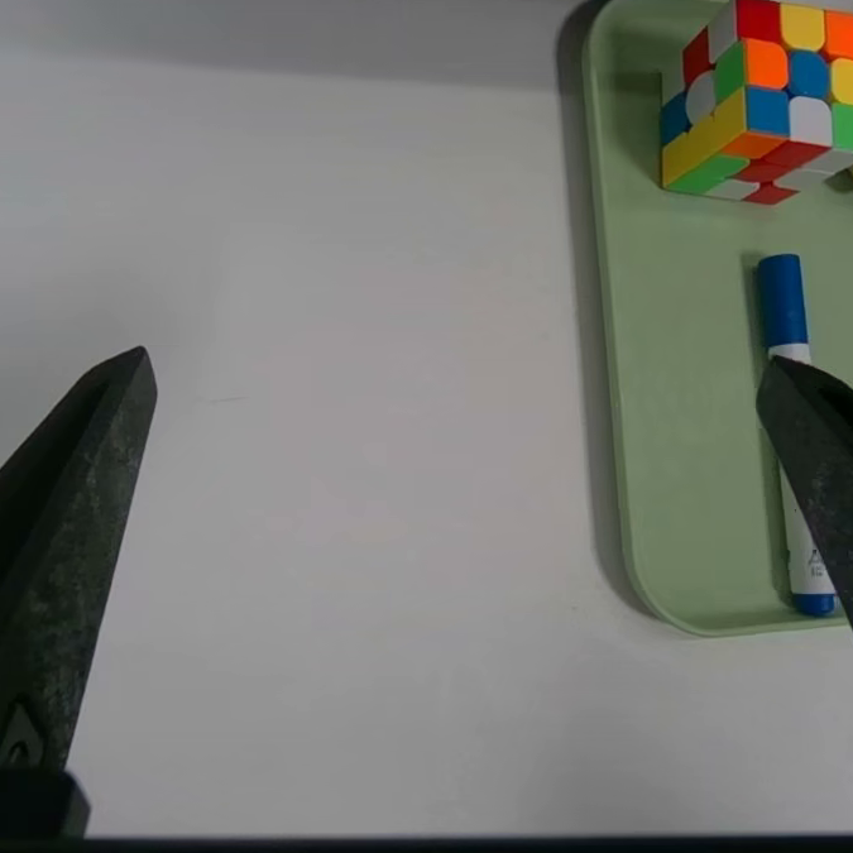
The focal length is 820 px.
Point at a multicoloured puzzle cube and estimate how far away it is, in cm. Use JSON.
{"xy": [765, 84], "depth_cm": 29.3}
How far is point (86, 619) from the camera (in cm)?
9.6
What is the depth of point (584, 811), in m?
0.295
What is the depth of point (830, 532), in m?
0.105
